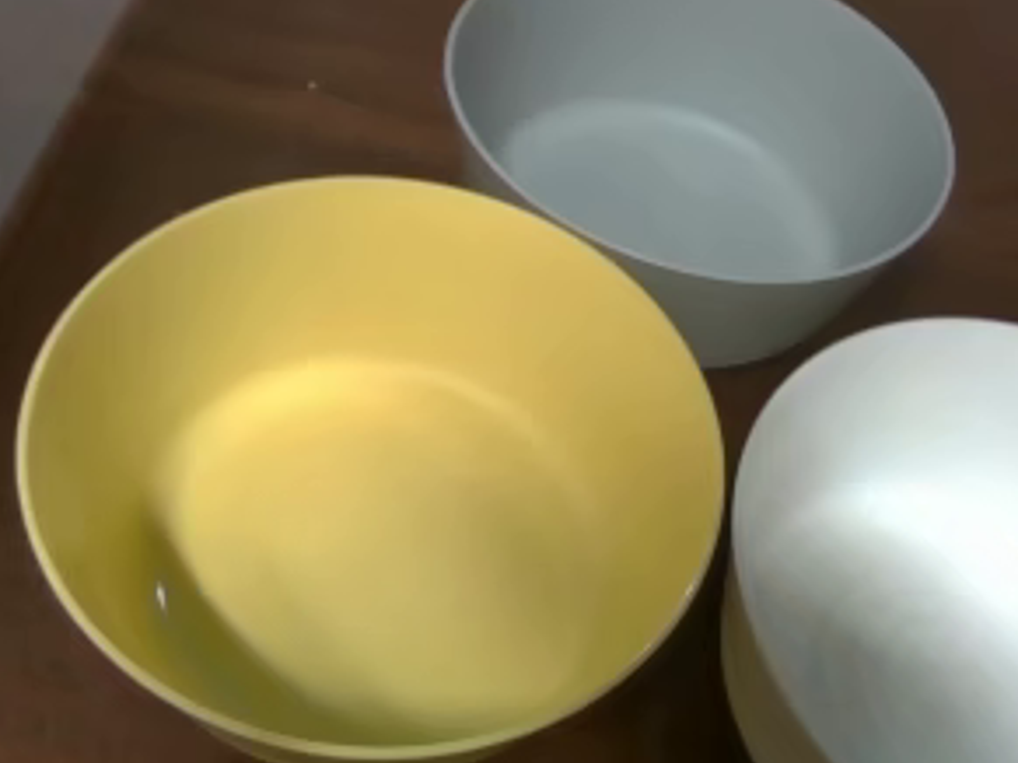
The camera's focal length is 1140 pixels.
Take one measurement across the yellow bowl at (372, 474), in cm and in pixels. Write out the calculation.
Real size: about 11.2 cm
Edges: (205, 721), (530, 219)
Apparent size = sqrt((530 - 205)^2 + (721 - 219)^2) = 598 px
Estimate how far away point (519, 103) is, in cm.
31.0
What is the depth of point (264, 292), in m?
0.228
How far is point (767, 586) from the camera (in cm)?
24.0
